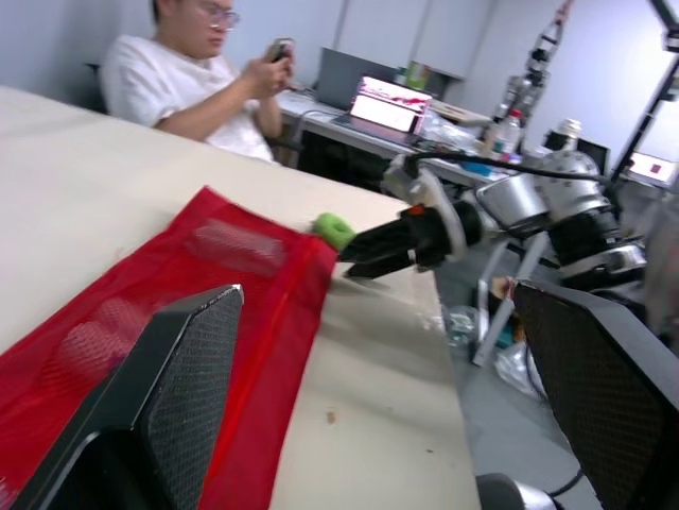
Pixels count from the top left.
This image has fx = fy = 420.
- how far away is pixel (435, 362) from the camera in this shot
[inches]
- ~13.9 inches
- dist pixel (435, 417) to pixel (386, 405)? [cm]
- ~3.7 centimetres
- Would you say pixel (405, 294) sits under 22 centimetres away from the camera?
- Nope
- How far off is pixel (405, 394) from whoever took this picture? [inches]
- ~12.3 inches
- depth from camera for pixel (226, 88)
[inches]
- ~37.6 inches
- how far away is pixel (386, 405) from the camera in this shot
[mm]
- ~298 millimetres
